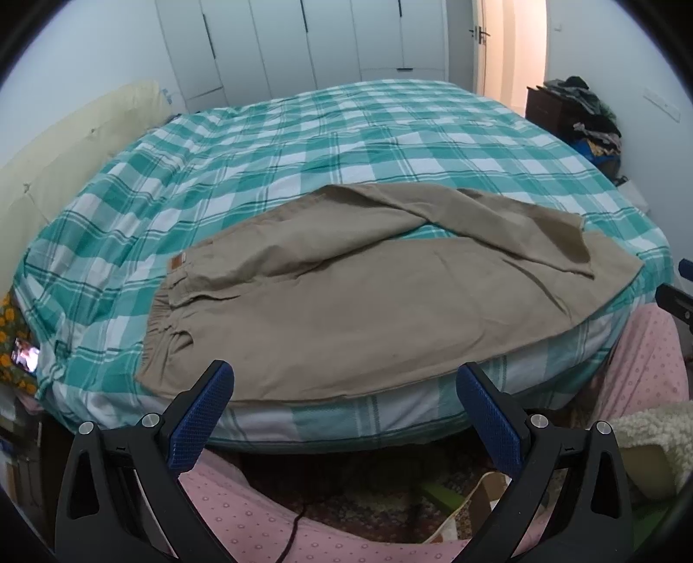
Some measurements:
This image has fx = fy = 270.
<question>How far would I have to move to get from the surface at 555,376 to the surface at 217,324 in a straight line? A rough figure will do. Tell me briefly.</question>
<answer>Around 51 cm, point to point.</answer>
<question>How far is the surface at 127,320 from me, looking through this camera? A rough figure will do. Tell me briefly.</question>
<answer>Around 40 cm.</answer>
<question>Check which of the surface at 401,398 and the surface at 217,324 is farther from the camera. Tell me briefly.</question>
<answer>I think the surface at 217,324.</answer>
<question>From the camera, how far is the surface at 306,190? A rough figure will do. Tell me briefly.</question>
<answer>Looks like 58 cm.</answer>
